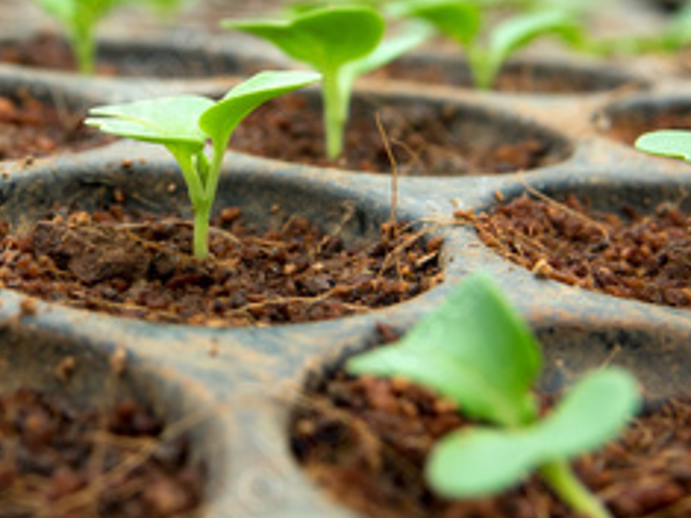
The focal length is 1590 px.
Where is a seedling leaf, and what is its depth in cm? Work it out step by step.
Location: (533, 442)
Edges: (430, 484), (636, 392)
Size in the image = √((636 − 430)² + (484 − 392)²) = 226 px
Real size ≈ 1.5 cm
Depth = focal length × real size ÷ size in the image = 1590 × 1.5 ÷ 226 = 10.6 cm
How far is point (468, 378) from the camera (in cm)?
11.7
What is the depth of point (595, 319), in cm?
14.3
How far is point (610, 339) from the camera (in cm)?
14.3
